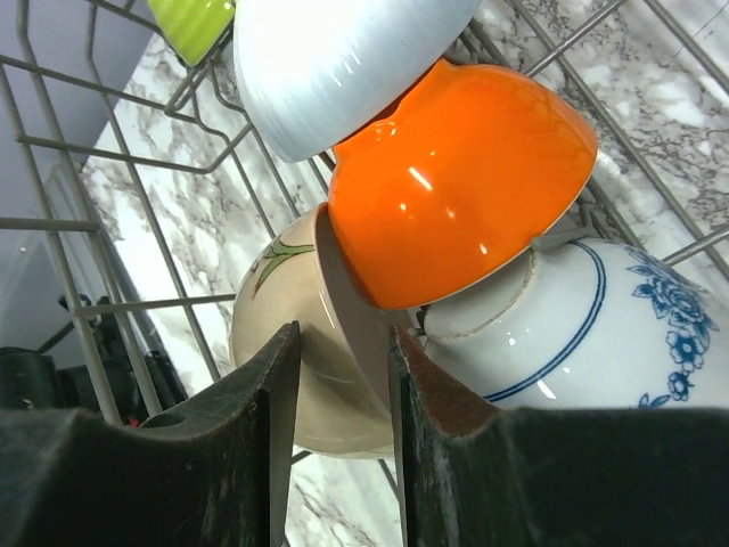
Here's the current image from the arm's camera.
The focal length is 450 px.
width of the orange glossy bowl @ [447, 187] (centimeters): 6
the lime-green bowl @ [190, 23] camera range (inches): 10
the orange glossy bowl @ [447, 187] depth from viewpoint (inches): 6
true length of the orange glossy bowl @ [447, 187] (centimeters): 10
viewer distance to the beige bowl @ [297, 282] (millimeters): 158
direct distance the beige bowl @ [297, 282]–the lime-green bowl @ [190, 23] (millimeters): 187
